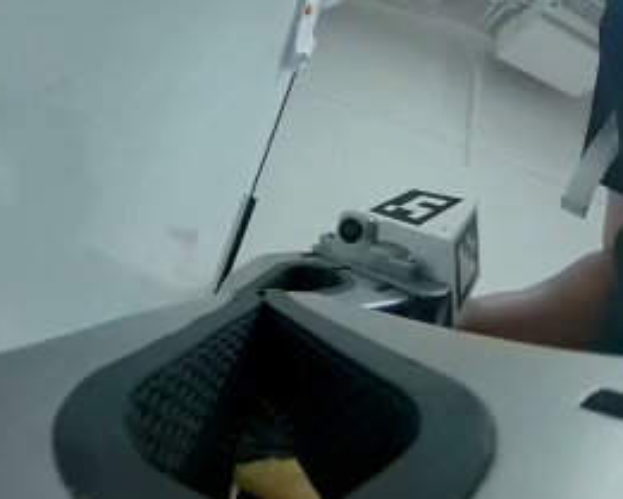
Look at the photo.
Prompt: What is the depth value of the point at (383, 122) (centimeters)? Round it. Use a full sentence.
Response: The point at (383, 122) sits 238 cm from the camera.

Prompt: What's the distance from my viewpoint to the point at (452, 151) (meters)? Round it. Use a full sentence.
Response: From where the picture was taken, the point at (452, 151) is about 2.48 m away.

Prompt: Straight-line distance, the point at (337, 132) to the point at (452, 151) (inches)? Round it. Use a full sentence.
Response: A straight line from the point at (337, 132) to the point at (452, 151) would be 34 in long.

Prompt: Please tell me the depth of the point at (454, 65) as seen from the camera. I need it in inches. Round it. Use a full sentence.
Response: Measured from the camera, the point at (454, 65) is 98 in away.

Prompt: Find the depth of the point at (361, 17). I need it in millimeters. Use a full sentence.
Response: The point at (361, 17) sits 2351 mm from the camera.

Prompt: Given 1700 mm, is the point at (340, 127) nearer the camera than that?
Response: No.

